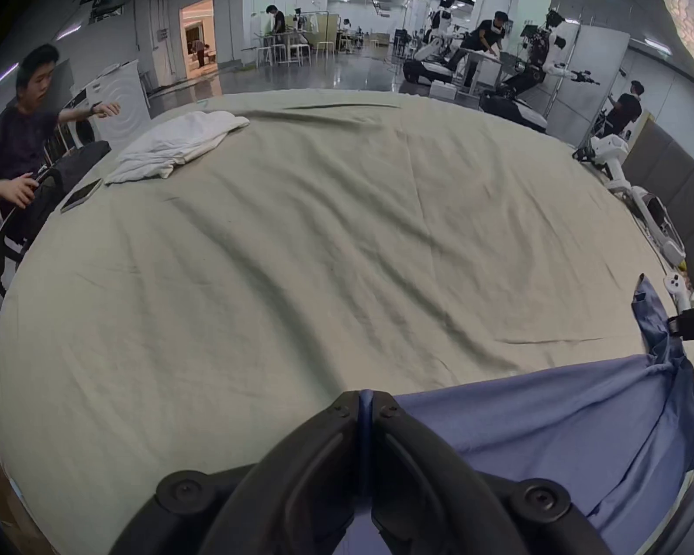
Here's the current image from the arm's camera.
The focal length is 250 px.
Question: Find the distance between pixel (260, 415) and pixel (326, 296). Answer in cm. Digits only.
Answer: 10.2

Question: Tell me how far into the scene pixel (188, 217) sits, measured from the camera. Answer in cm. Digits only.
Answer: 25.3

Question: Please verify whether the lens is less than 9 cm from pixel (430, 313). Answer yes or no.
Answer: no

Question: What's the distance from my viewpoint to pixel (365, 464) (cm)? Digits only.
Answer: 8.2

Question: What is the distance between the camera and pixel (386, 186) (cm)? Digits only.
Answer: 28.6

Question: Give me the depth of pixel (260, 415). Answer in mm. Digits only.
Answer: 143

